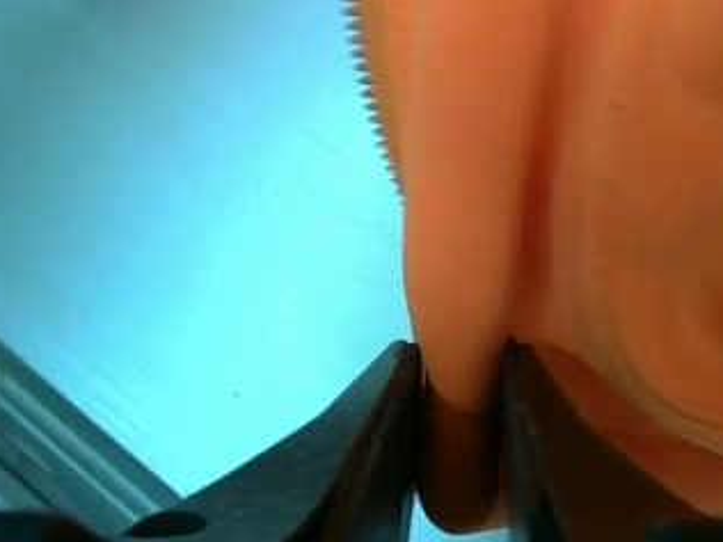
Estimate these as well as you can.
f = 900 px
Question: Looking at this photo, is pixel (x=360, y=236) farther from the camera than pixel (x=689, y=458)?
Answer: Yes

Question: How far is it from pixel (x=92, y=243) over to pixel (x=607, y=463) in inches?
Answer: 6.3 inches

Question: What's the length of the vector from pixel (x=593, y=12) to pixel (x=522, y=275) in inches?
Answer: 1.7 inches

